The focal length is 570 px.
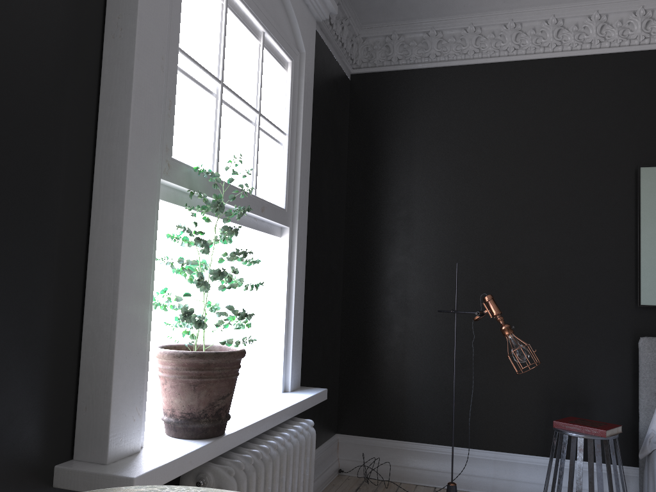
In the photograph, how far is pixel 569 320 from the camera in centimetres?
444

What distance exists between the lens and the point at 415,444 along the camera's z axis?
4.70 m

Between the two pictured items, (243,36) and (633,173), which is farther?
(633,173)

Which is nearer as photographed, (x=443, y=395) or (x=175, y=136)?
(x=175, y=136)

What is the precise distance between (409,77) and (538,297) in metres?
2.17

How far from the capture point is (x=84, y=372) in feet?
6.18

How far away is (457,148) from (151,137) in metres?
3.31

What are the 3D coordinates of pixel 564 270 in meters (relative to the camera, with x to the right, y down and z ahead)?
(1.86, 0.10, 4.49)

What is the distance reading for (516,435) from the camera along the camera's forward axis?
4485 mm

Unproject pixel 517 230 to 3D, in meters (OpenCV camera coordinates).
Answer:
(1.54, -0.22, 4.61)

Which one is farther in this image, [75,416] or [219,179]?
[219,179]

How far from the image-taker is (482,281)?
4.66 metres

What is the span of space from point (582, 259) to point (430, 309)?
1246mm

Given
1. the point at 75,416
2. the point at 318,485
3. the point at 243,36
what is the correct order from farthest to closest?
the point at 318,485 > the point at 243,36 > the point at 75,416

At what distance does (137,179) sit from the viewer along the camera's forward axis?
1.95 m

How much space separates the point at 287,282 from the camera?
134 inches

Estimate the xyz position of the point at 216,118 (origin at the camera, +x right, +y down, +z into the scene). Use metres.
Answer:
(-0.51, -0.63, 2.60)

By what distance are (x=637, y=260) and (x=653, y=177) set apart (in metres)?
0.65

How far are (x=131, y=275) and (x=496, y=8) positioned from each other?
13.1 feet

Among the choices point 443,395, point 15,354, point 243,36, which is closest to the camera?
point 15,354

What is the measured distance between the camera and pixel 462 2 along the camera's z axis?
459cm

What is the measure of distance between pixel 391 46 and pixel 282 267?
8.53ft

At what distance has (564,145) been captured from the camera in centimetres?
456
